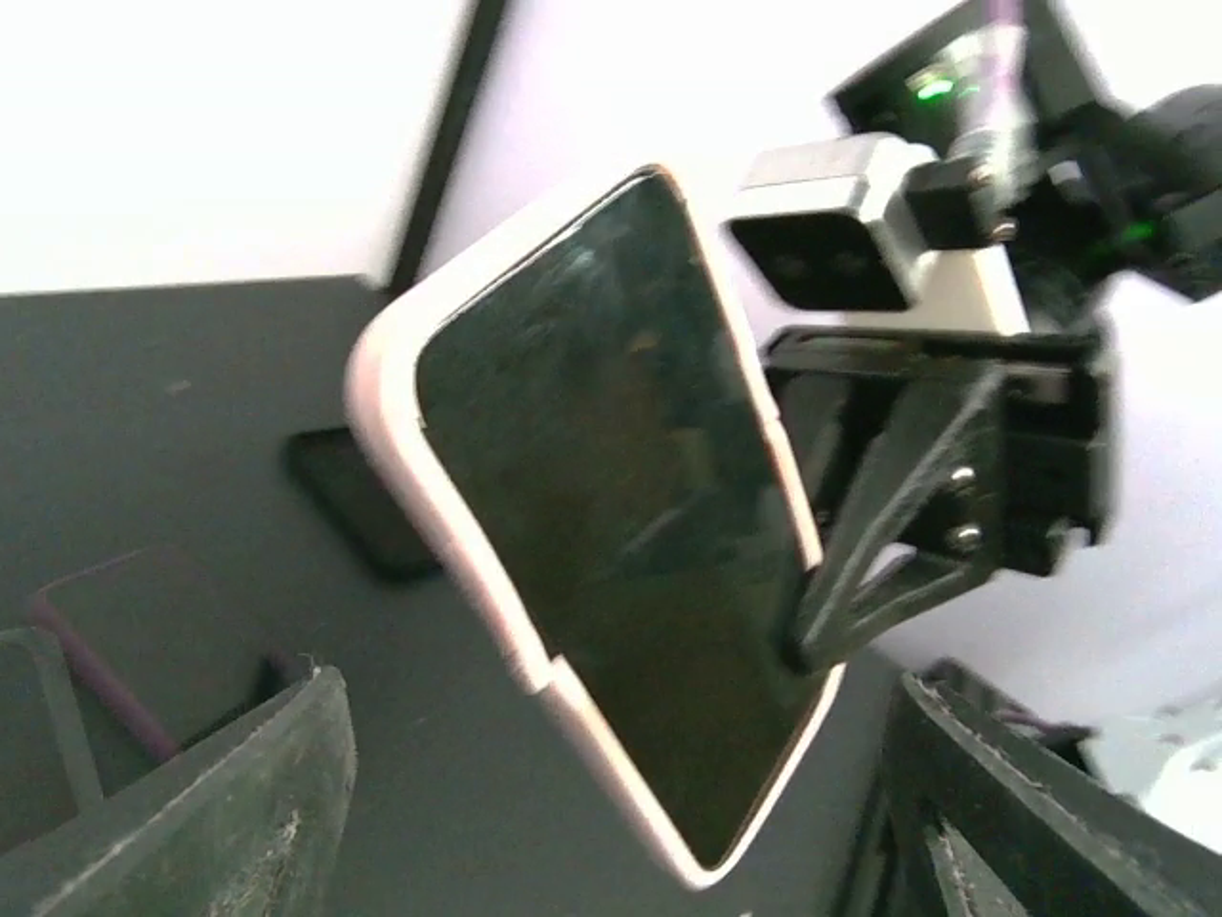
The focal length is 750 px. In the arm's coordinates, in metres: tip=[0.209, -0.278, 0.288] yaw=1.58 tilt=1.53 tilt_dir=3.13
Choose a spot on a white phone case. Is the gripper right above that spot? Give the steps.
White phone case: at (384, 409)
Spot straight below the gripper: below the image
Error right in the image ≈ -0.043 m
Error up in the image ≈ 0.022 m
Image right, in the arm's axes = (cos(yaw), sin(yaw)) = (cos(1.58), sin(1.58)) = (-0.009, 1.000)
Image up, in the arm's axes = (-sin(yaw), cos(yaw)) = (-1.000, -0.009)
Move = error right × image right + error up × image up = -0.043 × (-0.009, 1.000) + 0.022 × (-1.000, -0.009) = (-0.022, -0.043) m
Goal = tip + move = (0.209, -0.278) + (-0.022, -0.043) = (0.187, -0.321) m
Distance to move = √((-0.022)² + (-0.043)²) = 0.048 m
Lined up (within 0.02 m)? 0.048 ≥ 0.02, so no
